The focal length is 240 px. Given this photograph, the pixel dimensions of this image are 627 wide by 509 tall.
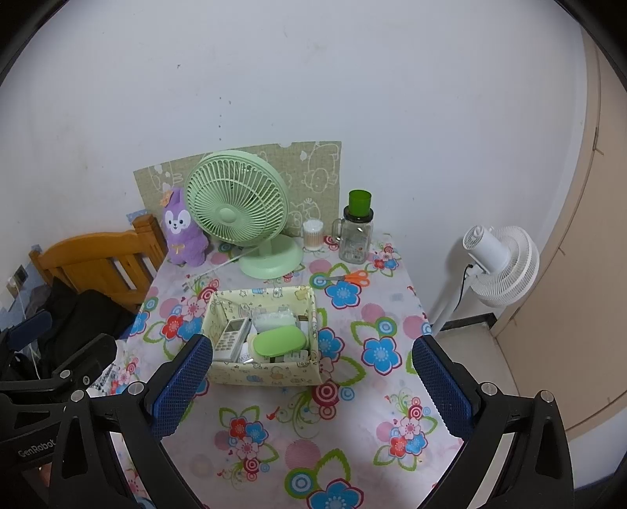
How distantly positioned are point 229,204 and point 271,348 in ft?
0.857

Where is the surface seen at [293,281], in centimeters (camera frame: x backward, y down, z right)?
(-58.4, 3.3, -4.4)

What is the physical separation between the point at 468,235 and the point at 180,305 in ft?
2.785

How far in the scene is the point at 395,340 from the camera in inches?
17.77

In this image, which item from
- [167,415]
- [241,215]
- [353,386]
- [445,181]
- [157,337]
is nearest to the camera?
[167,415]

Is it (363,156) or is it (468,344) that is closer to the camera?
(363,156)

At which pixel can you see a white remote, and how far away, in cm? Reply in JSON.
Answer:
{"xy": [232, 338], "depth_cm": 40.8}

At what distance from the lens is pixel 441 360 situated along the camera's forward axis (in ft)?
0.281

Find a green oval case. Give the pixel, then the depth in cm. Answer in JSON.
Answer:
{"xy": [278, 342], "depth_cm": 40.0}

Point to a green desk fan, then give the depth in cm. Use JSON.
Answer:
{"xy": [238, 207], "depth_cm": 40.7}

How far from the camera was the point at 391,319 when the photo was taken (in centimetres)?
49.0

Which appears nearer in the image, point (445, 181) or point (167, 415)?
point (167, 415)

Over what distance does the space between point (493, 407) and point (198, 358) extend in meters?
0.119

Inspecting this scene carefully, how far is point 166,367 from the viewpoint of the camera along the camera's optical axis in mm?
78

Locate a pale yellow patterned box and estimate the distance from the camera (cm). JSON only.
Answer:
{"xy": [259, 371], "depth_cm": 33.3}

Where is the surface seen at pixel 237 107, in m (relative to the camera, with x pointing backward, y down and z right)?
(-0.459, -0.380, -0.176)

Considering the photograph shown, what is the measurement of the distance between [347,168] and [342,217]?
0.502 ft

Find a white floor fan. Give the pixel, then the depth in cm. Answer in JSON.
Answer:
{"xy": [497, 266], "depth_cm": 58.8}

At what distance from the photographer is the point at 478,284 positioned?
66.1 centimetres

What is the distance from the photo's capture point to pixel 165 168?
21.10 inches

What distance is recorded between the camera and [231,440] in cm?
31.2

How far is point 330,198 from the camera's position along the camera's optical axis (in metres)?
0.650
